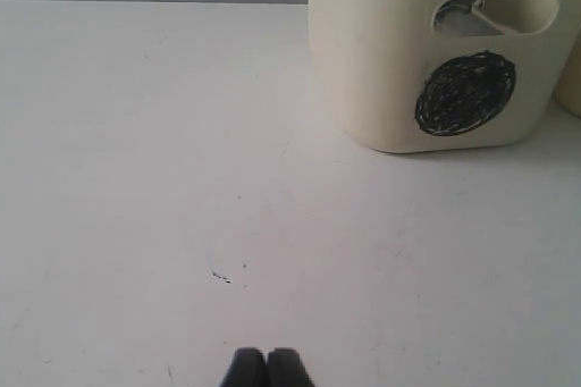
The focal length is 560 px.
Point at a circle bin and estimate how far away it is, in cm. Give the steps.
Pixel: (373, 97)
Endpoints: (319, 73), (561, 73)
Apparent size = 561 − 319 = 242 px
Actual size ≈ 18.3 cm
Depth = focal length × actual size ÷ apparent size = 560 × 18.3 ÷ 242 = 42.3 cm
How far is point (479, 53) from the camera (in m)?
0.353
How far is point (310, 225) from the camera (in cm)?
36.2
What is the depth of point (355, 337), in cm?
29.1
